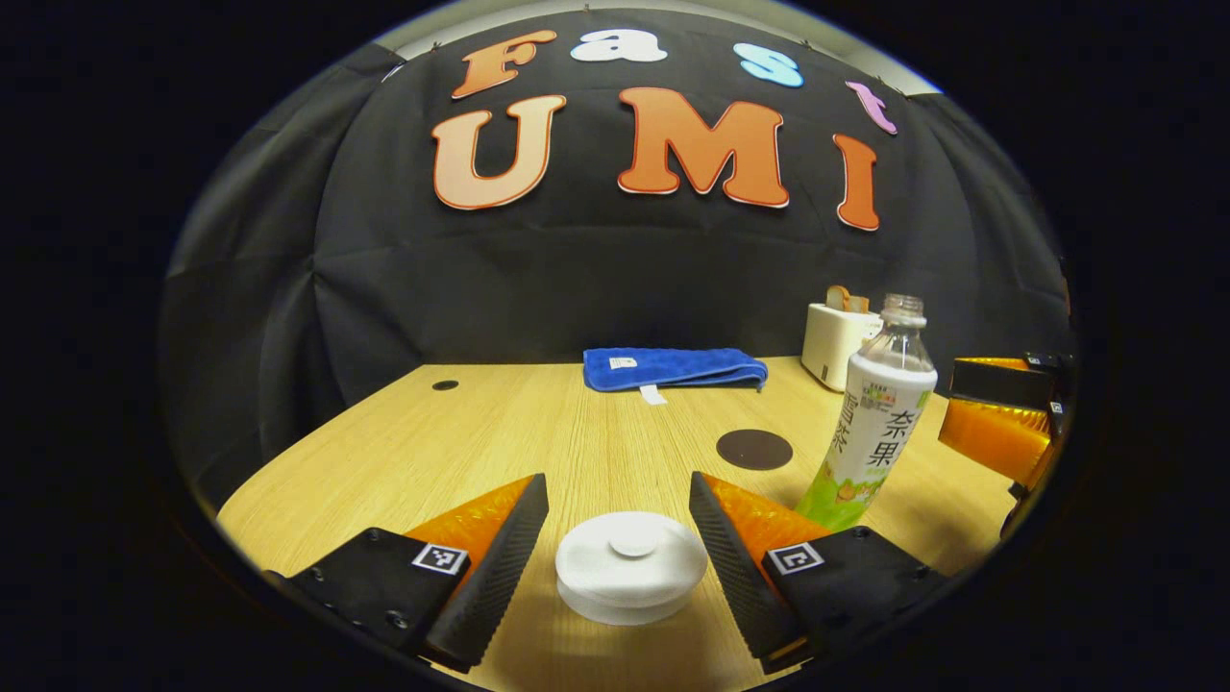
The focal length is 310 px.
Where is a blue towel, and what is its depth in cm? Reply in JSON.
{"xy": [621, 368], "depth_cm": 61.1}
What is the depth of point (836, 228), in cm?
52.9
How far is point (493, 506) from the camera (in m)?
0.106
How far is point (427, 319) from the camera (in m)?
0.634
